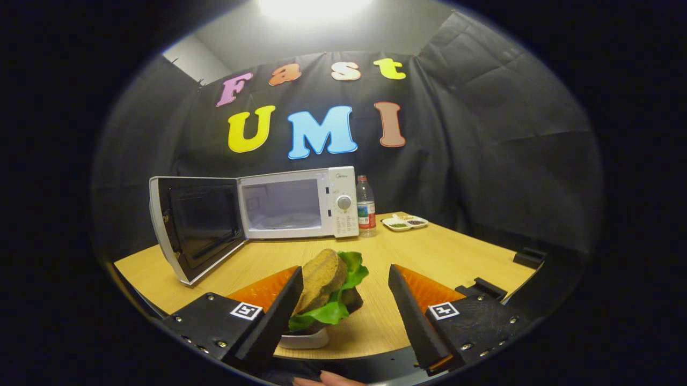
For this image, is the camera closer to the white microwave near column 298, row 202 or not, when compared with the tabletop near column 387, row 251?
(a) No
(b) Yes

(a)

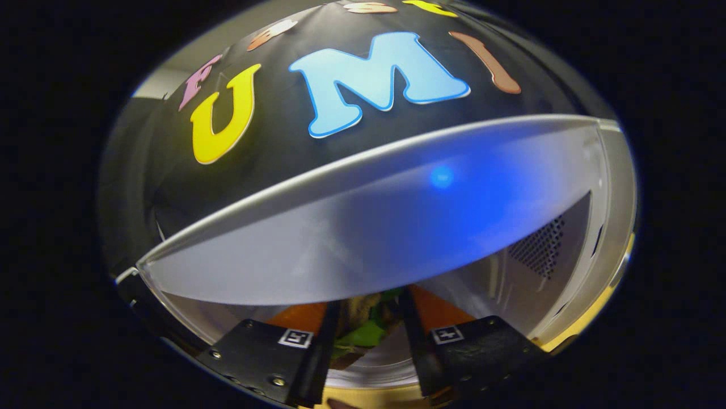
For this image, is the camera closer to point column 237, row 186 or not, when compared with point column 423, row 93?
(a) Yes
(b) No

(b)

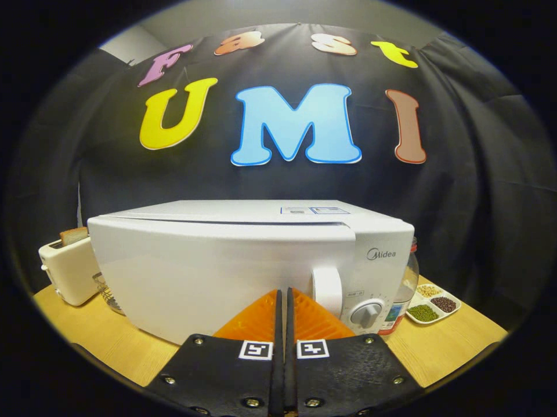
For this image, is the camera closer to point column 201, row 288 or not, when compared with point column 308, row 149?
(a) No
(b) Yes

(b)

